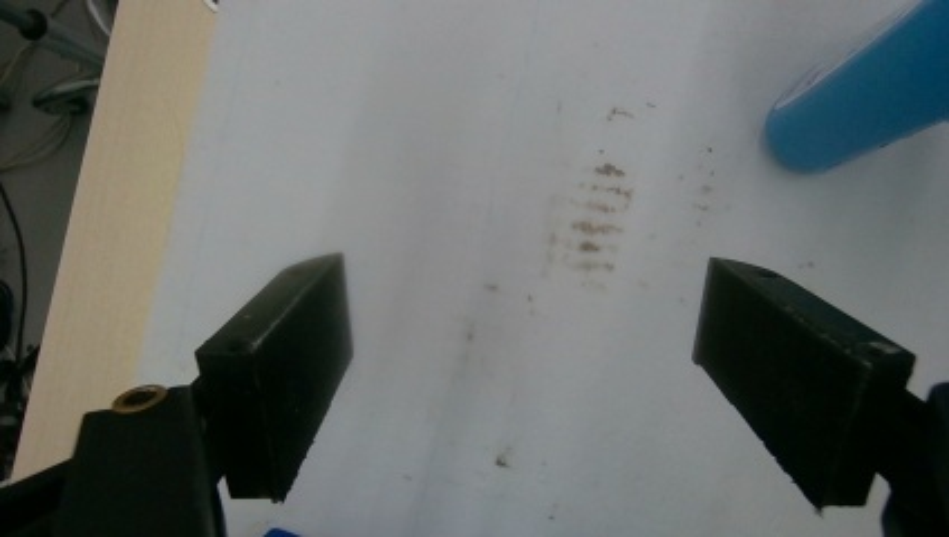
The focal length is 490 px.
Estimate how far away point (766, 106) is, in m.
0.27
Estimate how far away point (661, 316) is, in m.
0.27
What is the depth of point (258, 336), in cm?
7.0
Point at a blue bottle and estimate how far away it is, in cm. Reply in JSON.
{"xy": [871, 97], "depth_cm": 18.4}
